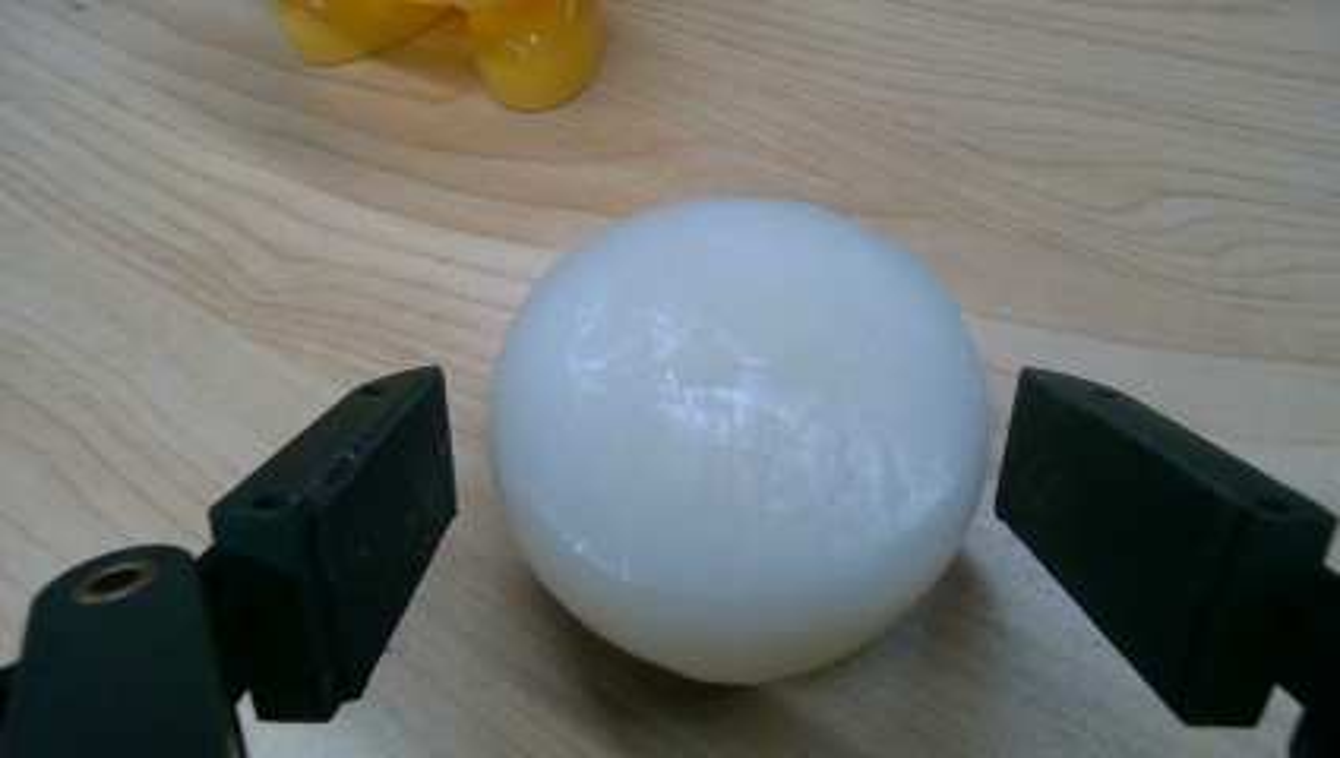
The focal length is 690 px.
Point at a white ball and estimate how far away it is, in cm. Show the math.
Location: (741, 386)
Endpoints: (494, 440), (987, 440)
Span in pixels = 987 - 494 = 493 px
Physical span ≈ 6.2 cm
Distance = focal length × physical span / span in pixels = 690 × 6.2 / 493 = 8.7 cm
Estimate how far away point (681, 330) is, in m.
0.088
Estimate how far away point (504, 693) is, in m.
0.103
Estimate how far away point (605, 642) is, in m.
0.106
